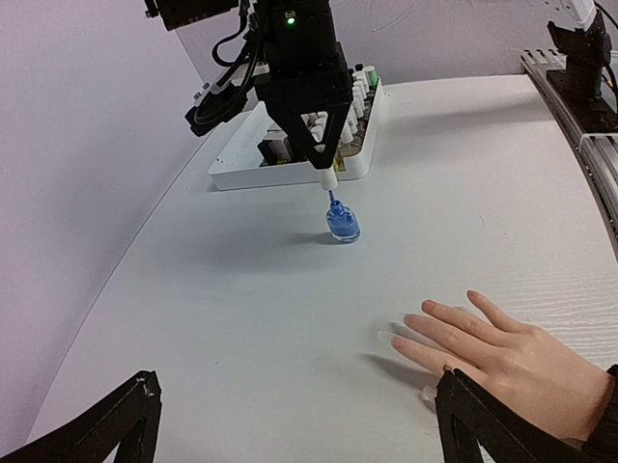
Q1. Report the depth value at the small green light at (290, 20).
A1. about 0.19 m

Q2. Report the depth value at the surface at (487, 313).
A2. about 0.23 m

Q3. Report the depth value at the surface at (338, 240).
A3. about 0.38 m

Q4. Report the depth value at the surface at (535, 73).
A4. about 0.46 m

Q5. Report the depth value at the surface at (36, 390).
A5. about 0.37 m

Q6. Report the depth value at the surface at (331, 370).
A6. about 0.27 m

